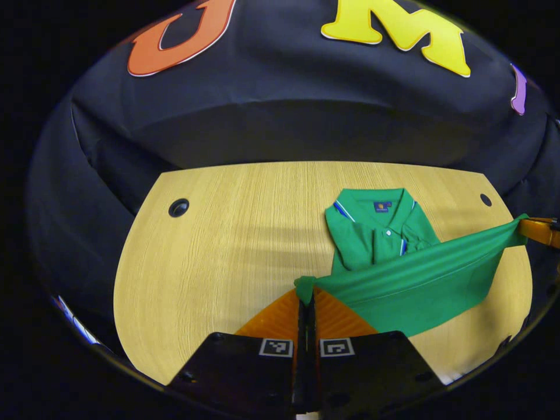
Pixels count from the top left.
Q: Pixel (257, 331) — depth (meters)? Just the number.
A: 0.077
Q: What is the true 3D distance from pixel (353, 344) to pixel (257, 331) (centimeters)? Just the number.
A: 4.9
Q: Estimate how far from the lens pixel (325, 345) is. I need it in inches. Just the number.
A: 2.2
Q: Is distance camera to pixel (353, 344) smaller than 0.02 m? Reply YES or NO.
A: NO.
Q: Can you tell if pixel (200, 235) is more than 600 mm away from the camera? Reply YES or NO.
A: NO.
